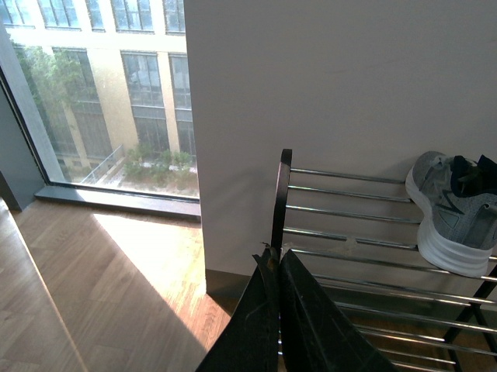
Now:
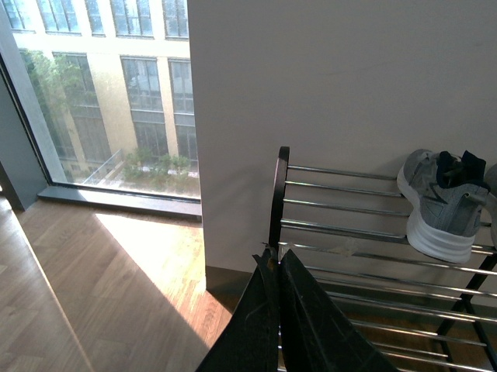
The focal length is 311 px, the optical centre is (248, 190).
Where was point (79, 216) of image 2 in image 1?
[77, 217]
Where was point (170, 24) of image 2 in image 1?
[170, 18]
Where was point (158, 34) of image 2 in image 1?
[158, 29]
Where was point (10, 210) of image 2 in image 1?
[7, 210]
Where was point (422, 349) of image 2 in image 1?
[428, 355]
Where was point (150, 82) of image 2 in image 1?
[150, 77]
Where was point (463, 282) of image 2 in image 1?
[470, 290]
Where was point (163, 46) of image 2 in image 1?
[163, 40]
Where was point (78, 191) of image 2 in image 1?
[76, 191]
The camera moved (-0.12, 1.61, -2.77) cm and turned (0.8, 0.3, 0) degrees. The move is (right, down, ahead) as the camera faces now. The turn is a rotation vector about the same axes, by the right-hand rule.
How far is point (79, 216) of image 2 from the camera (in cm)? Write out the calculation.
Same point in image 1: (77, 217)
Lens distortion: small
Without the rotation = (77, 217) rotated by (-0.8, -0.3, 0) degrees = (75, 221)
Shift in y = 221 − 216 = 5 px, too small to triangulate
Depth by eye ≈ 123.3 cm
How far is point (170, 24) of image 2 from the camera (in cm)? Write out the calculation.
Same point in image 1: (170, 18)
Lens distortion: small
Without the rotation = (170, 18) rotated by (-0.8, -0.3, 0) degrees = (169, 23)
Shift in x = 169 − 170 = -1 px, too small to triangulate
Depth by eye ≈ 86.5 cm
